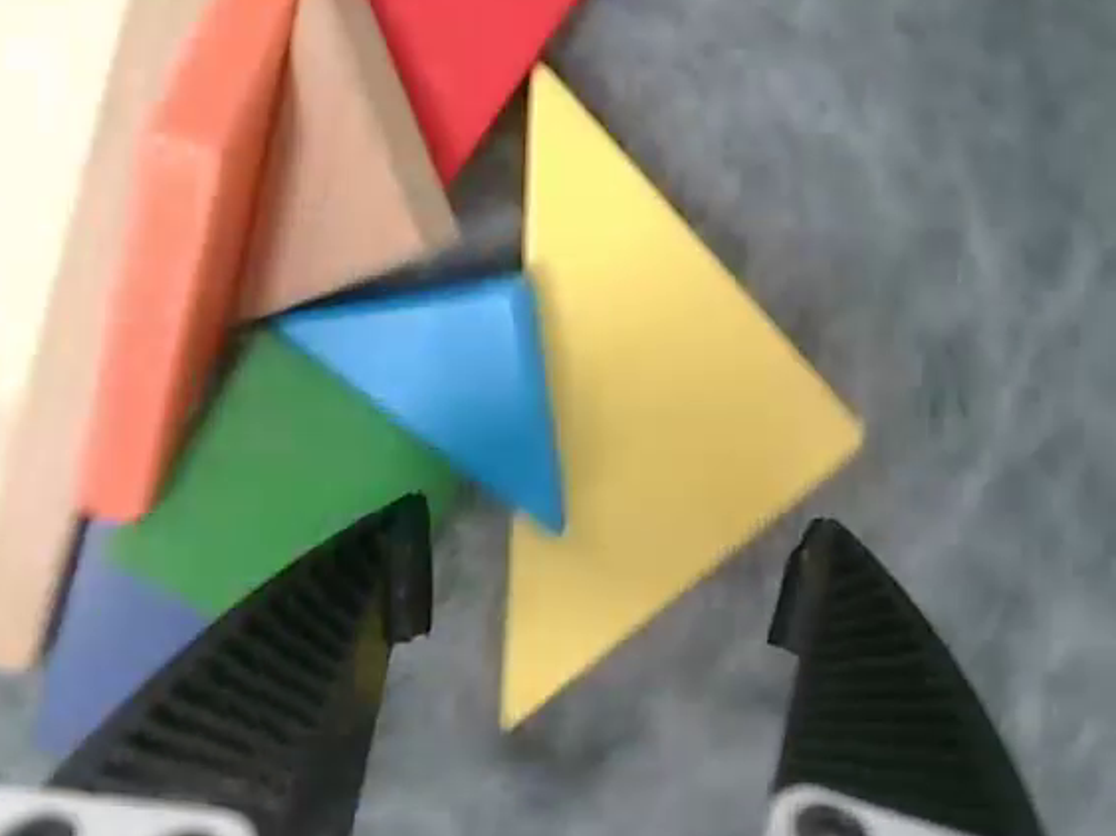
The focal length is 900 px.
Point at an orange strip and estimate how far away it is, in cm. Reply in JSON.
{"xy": [201, 149], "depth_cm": 9.4}
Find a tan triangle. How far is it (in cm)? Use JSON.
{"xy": [351, 209], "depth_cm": 11.1}
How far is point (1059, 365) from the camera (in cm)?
13.2
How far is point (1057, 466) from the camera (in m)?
0.136
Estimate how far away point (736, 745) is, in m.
0.149
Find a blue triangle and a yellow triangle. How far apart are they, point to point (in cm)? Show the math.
Blue triangle: at (448, 357), depth ≈ 11.4 cm
Yellow triangle: at (700, 426), depth ≈ 12.2 cm
Difference in the image plane ≈ 3.5 cm
Depth difference = 12.2 - 11.4 = 0.8 cm
Total distance = √(difference in the image plane² + depth difference²) = √(3.5² + 0.8²) = 3.6 cm
